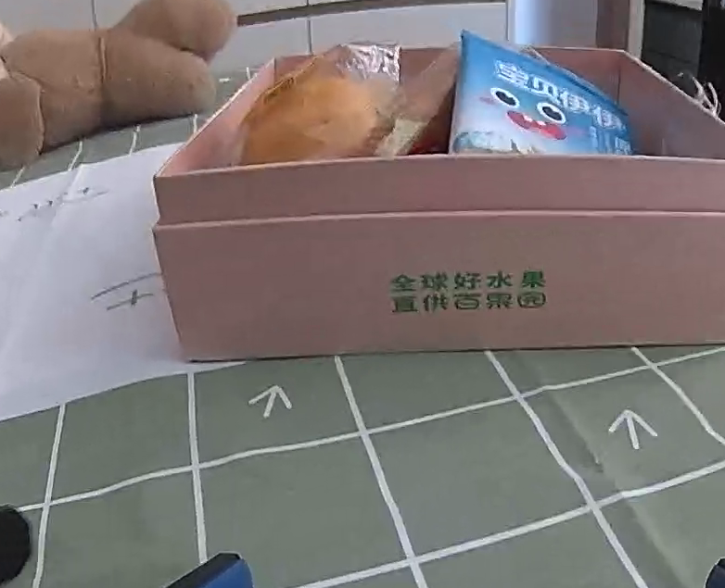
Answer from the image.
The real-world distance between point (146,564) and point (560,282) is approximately 14.6 cm.
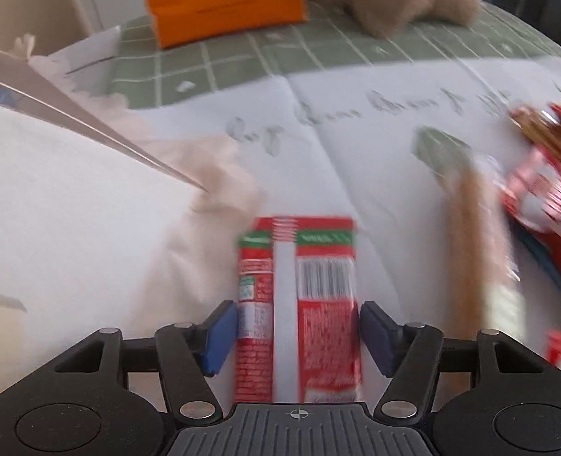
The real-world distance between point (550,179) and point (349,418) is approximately 21.0 cm.
